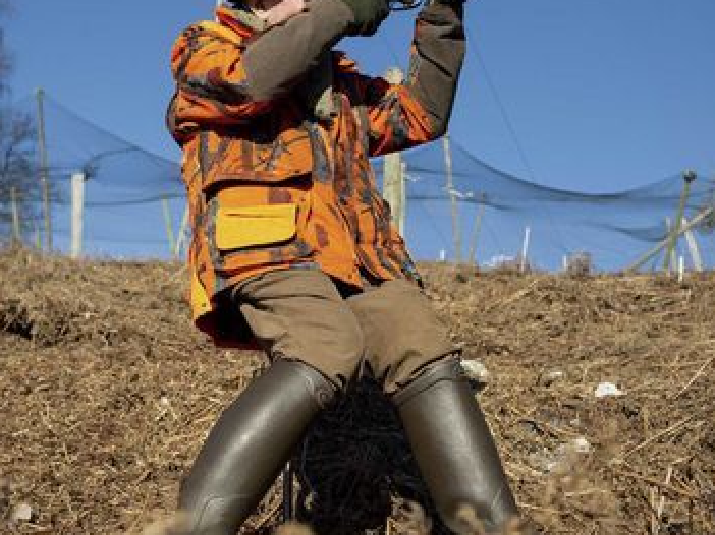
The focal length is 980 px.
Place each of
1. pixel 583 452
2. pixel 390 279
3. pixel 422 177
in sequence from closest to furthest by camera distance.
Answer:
pixel 390 279 → pixel 583 452 → pixel 422 177

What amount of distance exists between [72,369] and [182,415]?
81cm

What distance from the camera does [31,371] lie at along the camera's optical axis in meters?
4.54

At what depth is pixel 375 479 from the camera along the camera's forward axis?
11.7ft

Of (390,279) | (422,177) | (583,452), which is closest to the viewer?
(390,279)

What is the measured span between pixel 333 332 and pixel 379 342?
0.96 ft

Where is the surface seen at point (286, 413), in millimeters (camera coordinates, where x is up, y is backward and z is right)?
(-376, -2547, -184)

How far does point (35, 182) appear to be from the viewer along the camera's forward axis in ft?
45.4

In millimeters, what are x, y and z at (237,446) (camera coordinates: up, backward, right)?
(-449, -2486, -302)

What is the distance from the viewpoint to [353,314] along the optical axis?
2.85 metres

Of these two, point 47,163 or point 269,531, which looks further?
point 47,163

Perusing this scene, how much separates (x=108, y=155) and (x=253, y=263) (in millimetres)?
10817

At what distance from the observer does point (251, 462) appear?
2.49m

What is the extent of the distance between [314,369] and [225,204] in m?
0.58

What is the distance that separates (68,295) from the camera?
215 inches

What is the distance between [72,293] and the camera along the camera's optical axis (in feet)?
18.3

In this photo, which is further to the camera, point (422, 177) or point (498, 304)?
point (422, 177)

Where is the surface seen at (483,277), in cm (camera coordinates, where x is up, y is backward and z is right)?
(-7, -671, 86)

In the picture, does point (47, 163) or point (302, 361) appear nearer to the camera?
point (302, 361)

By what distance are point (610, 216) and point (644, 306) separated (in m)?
7.49

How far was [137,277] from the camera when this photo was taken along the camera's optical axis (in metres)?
6.82

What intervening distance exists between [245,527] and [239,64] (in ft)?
4.99

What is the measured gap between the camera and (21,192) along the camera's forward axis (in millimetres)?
14301
